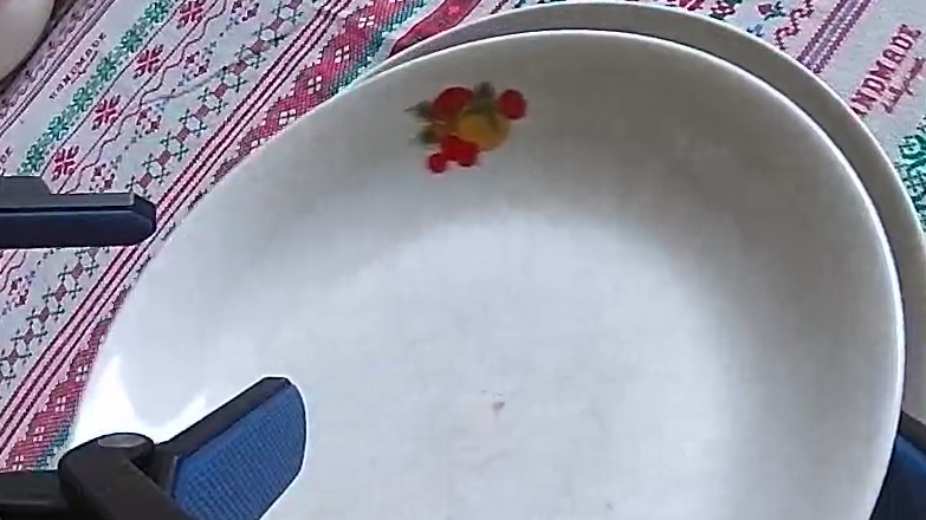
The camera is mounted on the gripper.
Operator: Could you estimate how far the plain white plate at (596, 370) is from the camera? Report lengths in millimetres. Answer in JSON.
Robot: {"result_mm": 173}
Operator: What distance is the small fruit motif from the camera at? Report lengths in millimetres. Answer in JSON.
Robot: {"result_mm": 196}
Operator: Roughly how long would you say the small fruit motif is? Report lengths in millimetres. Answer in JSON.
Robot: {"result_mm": 25}
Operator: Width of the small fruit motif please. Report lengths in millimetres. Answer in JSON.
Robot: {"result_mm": 17}
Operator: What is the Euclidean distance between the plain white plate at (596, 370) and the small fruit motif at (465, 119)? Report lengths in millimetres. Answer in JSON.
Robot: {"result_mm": 64}
